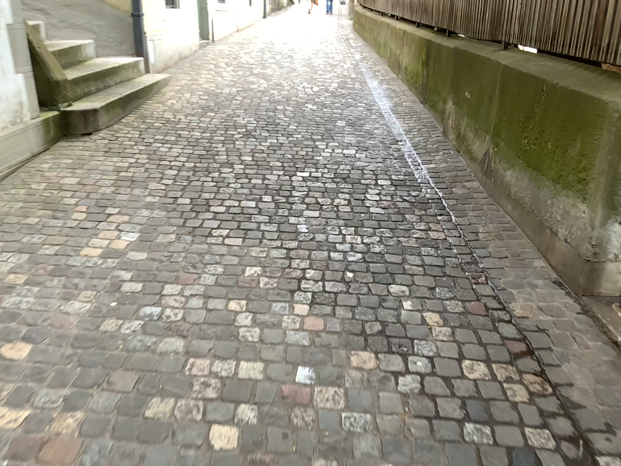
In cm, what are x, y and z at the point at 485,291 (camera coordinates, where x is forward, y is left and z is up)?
(251, -87, -28)

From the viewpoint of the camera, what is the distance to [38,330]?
2055mm

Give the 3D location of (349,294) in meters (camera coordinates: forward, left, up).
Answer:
(2.44, -0.21, -0.28)

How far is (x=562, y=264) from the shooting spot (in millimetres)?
2590

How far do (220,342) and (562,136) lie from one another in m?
1.94

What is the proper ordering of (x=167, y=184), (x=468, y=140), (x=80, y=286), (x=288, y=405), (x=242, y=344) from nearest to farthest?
(x=288, y=405)
(x=242, y=344)
(x=80, y=286)
(x=167, y=184)
(x=468, y=140)

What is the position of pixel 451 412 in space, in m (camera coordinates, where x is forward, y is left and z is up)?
(1.79, -0.50, -0.62)

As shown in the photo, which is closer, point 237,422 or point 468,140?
point 237,422

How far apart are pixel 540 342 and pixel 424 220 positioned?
121 cm

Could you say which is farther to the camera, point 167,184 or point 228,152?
point 228,152

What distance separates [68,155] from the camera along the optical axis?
12.9 ft

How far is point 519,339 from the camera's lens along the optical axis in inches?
85.4

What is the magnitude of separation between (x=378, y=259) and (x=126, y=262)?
1.29 meters

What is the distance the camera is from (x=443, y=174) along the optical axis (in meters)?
3.94

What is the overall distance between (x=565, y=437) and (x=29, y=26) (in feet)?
14.4

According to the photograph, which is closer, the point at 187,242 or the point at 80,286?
the point at 80,286

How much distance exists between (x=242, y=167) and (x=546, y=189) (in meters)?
2.12

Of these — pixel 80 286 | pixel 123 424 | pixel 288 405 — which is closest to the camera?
pixel 123 424

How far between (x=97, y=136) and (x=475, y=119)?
10.2 ft

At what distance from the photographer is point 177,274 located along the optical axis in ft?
8.23

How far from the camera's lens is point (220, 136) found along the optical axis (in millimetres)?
4605

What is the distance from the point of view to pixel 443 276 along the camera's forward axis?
2.62 m

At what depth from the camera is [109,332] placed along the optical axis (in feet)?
6.83
